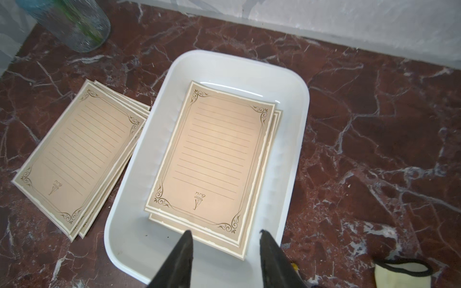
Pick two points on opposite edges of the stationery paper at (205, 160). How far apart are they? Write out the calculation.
Actual span ≈ 18.3 cm
Edge pixels: (167, 149), (257, 175)
Apparent span = sqrt((257 - 167)^2 + (175 - 149)^2) = 94 px
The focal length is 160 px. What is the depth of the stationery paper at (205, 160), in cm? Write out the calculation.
Depth = focal length * actual span / apparent span = 160 * 18.3 / 94 = 31.1 cm
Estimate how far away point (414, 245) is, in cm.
26.4
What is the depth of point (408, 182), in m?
0.285
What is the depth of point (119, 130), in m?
0.356
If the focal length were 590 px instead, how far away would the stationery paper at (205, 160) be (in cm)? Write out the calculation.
Depth = focal length * actual span / apparent span = 590 * 18.3 / 94 = 114.9 cm
